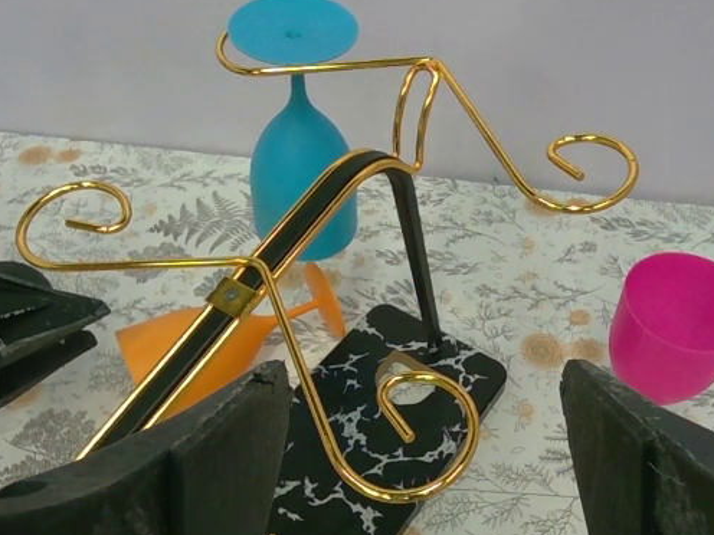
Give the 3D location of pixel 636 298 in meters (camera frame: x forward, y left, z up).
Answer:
(0.398, -0.187, -0.021)

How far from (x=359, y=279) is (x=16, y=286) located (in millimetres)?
294

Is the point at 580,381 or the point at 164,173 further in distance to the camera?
the point at 164,173

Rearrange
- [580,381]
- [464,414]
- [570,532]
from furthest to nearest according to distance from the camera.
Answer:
[464,414], [570,532], [580,381]

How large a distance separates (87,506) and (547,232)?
63.7 cm

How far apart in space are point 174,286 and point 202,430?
1.832 feet

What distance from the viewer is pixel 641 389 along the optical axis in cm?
39.1

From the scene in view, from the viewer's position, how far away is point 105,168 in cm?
78.1

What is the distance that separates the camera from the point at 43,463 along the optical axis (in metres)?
0.512

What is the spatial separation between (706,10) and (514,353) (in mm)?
353

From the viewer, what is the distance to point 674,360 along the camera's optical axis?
35.4cm

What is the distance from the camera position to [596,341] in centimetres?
55.1

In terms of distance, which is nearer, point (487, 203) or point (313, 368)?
point (313, 368)

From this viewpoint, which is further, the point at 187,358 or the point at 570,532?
the point at 570,532

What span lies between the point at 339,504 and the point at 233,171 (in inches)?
17.46

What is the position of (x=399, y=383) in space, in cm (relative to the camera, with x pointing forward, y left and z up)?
(51.3, -3.6, -9.6)

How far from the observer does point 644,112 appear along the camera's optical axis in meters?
0.618

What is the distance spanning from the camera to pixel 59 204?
0.739 metres

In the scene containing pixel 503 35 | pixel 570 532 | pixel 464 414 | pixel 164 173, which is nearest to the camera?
pixel 570 532

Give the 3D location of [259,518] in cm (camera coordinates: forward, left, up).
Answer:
(12.5, 1.9, -5.0)

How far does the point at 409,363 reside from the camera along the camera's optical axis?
52.8 centimetres

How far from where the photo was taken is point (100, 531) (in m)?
0.068

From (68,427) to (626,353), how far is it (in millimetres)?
442
